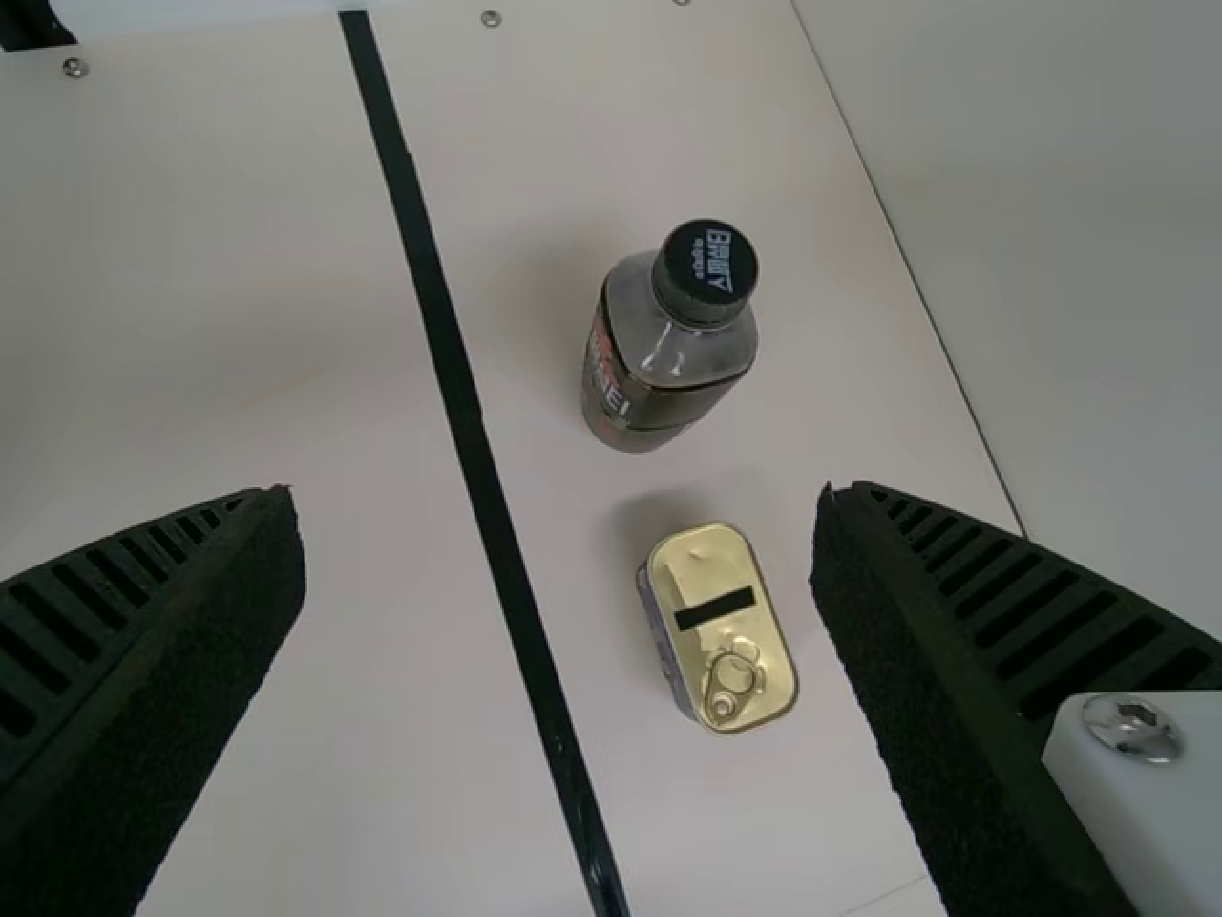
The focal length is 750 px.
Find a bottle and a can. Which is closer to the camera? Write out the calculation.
Bottle: at (673, 339), depth ≈ 31.2 cm
Can: at (728, 667), depth ≈ 36.8 cm
Depths: 31.2 < 36.8
Closer: bottle
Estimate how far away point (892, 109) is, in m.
0.488
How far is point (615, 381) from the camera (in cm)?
34.4
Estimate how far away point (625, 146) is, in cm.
49.6
